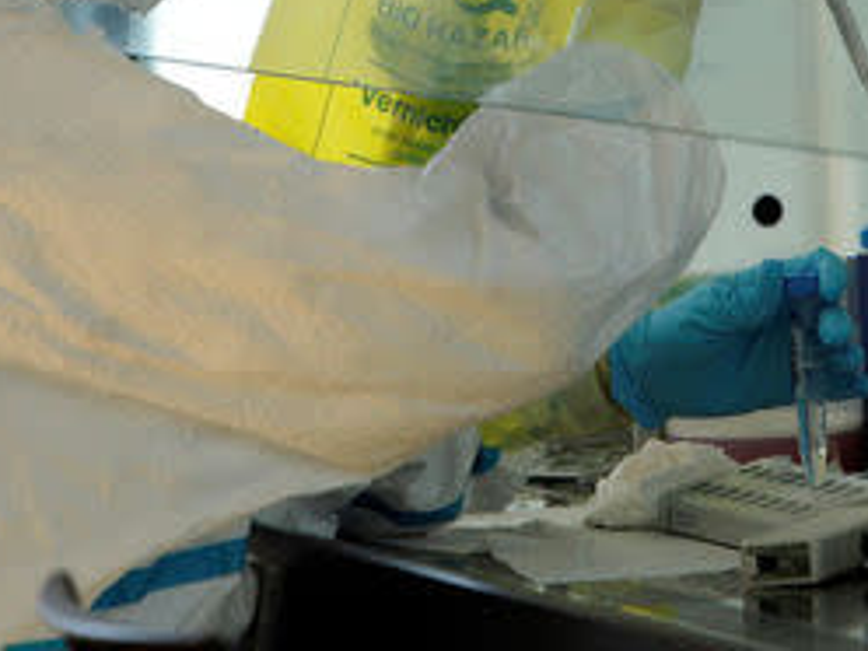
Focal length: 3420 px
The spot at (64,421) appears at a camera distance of 177 centimetres.
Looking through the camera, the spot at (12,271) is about 174 centimetres away.
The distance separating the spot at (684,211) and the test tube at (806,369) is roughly 27 centimetres.
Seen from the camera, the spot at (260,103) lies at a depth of 221 centimetres.
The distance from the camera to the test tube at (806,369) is 199 centimetres.
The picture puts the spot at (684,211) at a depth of 177 centimetres.
